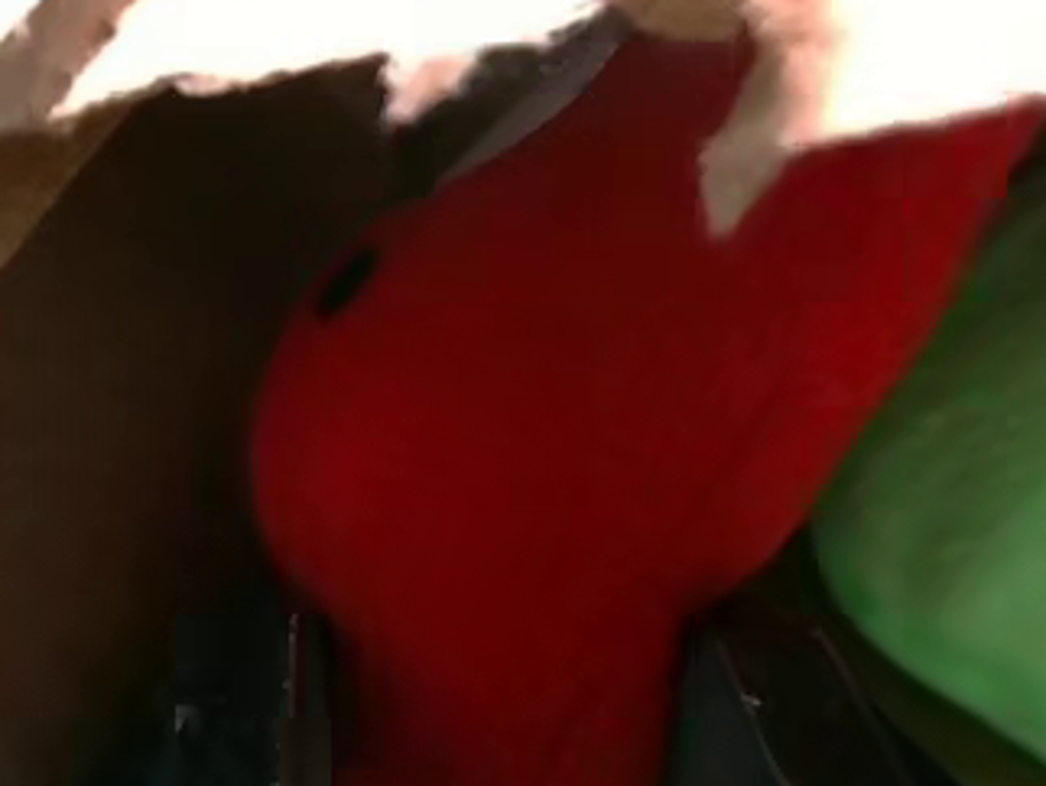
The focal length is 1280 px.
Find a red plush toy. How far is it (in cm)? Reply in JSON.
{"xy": [553, 417], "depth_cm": 7.2}
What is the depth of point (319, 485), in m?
0.077
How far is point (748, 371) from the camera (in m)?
0.072
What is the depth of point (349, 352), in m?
0.076
